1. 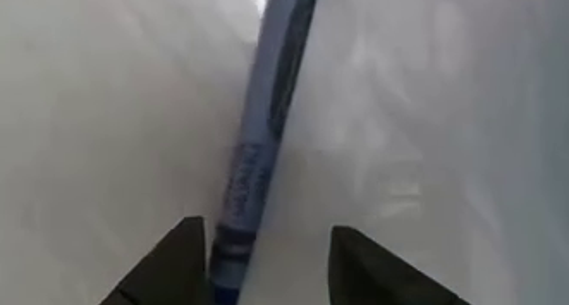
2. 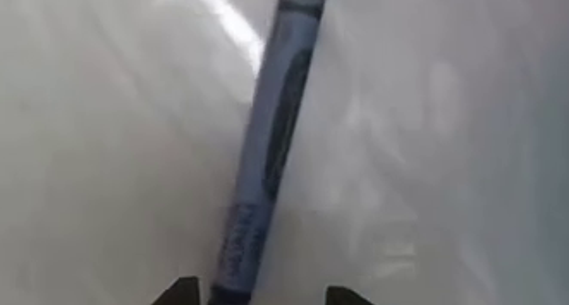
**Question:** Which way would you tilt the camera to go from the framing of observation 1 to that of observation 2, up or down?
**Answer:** up

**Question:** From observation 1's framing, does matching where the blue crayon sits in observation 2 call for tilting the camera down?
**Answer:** no

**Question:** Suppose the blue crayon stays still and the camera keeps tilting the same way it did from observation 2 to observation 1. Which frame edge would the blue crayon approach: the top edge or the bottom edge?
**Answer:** the top edge

